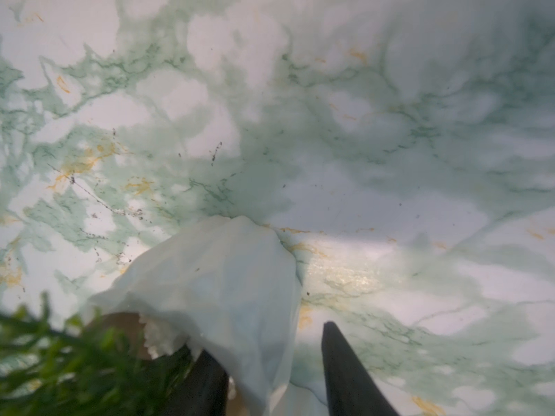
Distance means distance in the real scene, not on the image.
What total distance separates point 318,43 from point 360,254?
0.359ft

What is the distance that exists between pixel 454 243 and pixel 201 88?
0.533 feet

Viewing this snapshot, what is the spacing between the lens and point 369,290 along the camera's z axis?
14.3 centimetres

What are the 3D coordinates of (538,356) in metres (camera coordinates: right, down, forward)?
(0.143, 0.076, 0.134)

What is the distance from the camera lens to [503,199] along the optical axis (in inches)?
4.74

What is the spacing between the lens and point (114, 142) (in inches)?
5.96

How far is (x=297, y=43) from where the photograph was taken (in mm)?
121

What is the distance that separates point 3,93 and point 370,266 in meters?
0.275

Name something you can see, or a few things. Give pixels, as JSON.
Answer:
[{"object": "nearer-to-box pot", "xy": [223, 273]}]

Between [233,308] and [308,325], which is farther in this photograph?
[308,325]

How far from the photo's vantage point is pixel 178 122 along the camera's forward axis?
141mm

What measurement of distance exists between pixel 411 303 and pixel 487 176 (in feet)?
0.244

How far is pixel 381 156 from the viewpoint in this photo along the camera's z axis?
126 millimetres

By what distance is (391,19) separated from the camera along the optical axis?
0.112 m

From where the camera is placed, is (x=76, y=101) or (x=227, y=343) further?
(x=76, y=101)

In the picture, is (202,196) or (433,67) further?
(202,196)

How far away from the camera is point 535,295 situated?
0.127 m

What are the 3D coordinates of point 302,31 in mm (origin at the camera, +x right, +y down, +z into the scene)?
(13, -85, 119)
